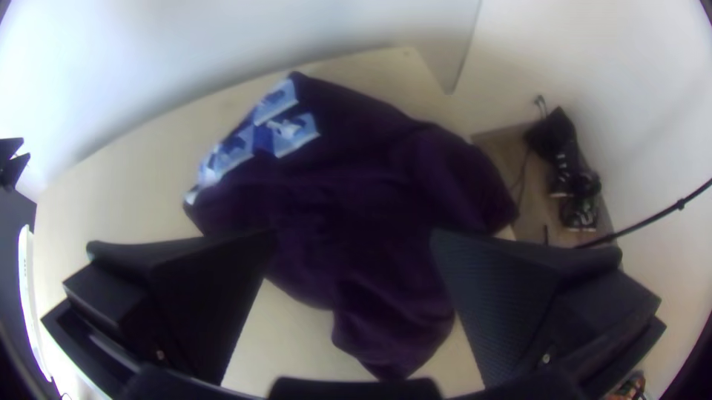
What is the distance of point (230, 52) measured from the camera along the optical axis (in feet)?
1.593

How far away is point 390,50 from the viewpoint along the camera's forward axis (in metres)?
0.381

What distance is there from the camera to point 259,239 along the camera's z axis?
0.296 feet

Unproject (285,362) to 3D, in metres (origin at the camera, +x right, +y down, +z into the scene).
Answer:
(-0.073, 0.197, 0.197)

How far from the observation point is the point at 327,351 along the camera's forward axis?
0.204 m

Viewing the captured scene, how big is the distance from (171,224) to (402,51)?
42.9cm

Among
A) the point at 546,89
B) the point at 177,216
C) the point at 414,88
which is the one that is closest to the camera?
the point at 177,216

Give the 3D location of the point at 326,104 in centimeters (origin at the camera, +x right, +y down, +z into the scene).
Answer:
(-3.3, -7.2, 27.2)

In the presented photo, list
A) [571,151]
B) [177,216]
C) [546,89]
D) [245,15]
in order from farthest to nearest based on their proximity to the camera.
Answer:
[571,151]
[546,89]
[245,15]
[177,216]

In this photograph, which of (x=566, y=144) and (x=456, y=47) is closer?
(x=456, y=47)

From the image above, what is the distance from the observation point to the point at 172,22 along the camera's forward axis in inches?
14.02

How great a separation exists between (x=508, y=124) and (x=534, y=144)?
0.885 feet

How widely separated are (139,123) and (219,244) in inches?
31.35

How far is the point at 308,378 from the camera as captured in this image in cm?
19.0

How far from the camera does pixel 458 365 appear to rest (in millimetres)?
188

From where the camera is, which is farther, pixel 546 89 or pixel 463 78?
pixel 546 89

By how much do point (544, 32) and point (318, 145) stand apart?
0.853m

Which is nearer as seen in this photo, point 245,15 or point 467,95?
point 245,15

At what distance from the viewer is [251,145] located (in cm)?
24.6

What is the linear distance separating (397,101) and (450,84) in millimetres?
554

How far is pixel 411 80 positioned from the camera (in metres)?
0.350

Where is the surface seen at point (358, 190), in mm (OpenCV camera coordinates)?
(2, 18, 232)

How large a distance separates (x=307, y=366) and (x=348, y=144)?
23.2cm
